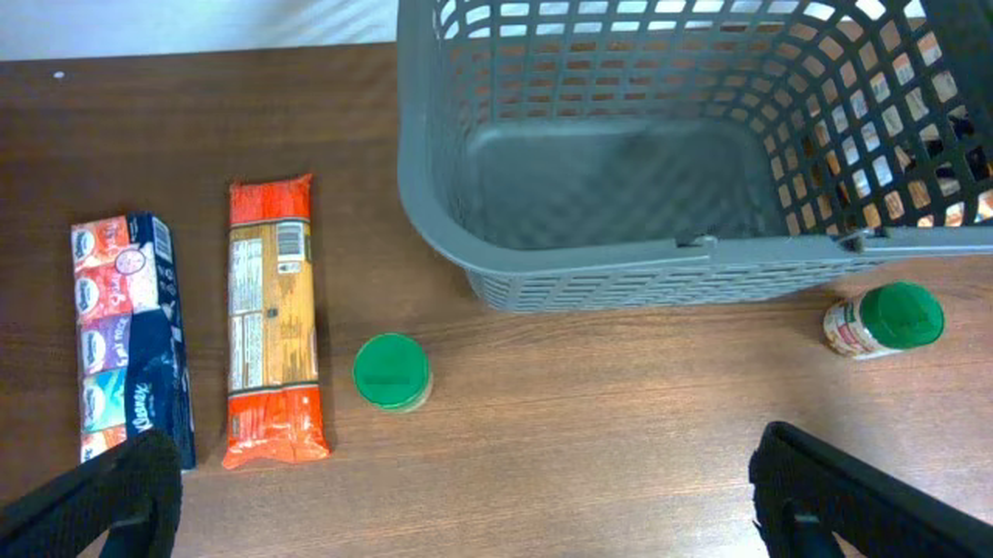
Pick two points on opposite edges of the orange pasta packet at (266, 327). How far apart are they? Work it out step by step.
True size ≈ 29.2 cm
Edges: (257, 185), (276, 459)
Size in pixels = sqrt((276 - 257)^2 + (459 - 185)^2) = 275 px
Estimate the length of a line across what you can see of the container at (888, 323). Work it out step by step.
True size ≈ 6.7 cm
Edges: (875, 288), (892, 354)
Size in pixels = sqrt((892 - 875)^2 + (354 - 288)^2) = 68 px
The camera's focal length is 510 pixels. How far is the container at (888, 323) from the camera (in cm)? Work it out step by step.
Depth = focal length * true size / size in pixels = 510 * 6.7 / 68 = 50.2 cm
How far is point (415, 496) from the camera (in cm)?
49.1
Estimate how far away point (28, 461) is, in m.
0.484
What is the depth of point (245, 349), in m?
0.500
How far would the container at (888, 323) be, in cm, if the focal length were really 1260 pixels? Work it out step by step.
Depth = focal length * true size / size in pixels = 1260 * 6.7 / 68 = 124.1 cm
